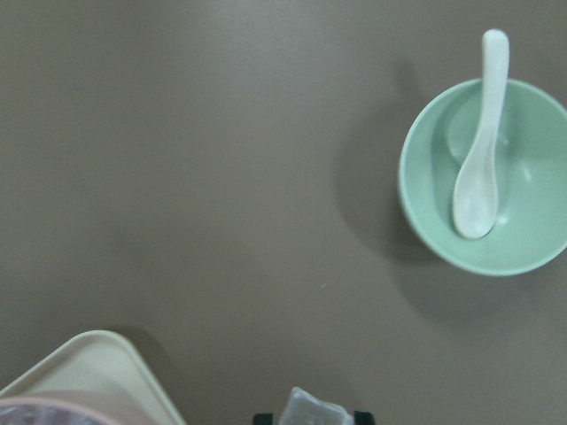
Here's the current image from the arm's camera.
> Give me the depth of the spot at pixel (x=485, y=171). Say it as you would aloud.
Thirty-two centimetres.
> please estimate depth for the spot at pixel (x=236, y=156)
Say it as you would aloud.
Thirty-four centimetres.
> The spot at pixel (x=88, y=205) — depth? Say it as you would aloud.
Thirty-three centimetres.
